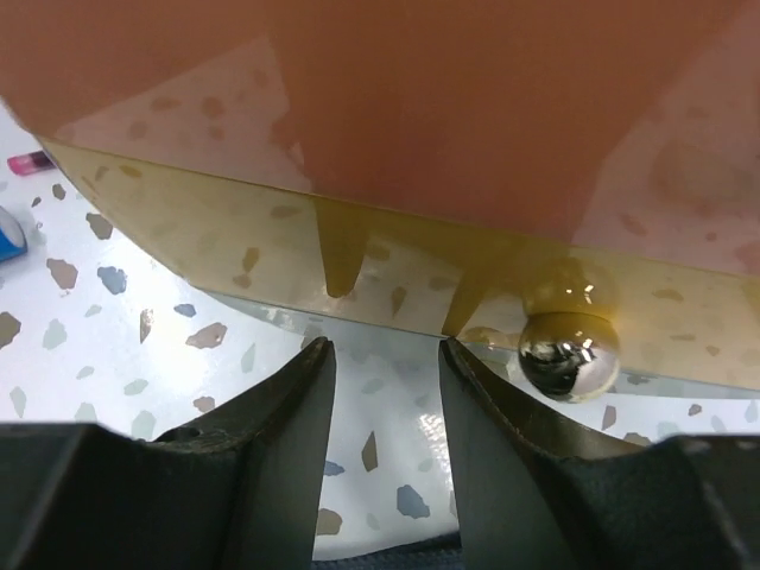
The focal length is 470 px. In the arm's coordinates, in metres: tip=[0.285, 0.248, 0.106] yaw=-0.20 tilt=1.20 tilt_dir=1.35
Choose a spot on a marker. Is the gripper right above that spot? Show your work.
Marker: pixel (21, 165)
Where the gripper would land: (374, 386)
Error right in the image ≈ -0.193 m
Error up in the image ≈ 0.114 m
Image right, in the arm's axes = (cos(yaw), sin(yaw)) = (cos(-0.20), sin(-0.20)) = (0.980, -0.199)
Image up, in the arm's axes = (-sin(yaw), cos(yaw)) = (0.199, 0.980)
Move = error right · image right + error up · image up = -0.193 · (0.980, -0.199) + 0.114 · (0.199, 0.980) = (-0.166, 0.150) m
Target = tip + move = (0.285, 0.248) + (-0.166, 0.150) = (0.119, 0.398) m
Distance to move = √((-0.166)² + 0.150²) = 0.224 m
Lined up (within 0.02 m)? 0.224 ≥ 0.02, so no
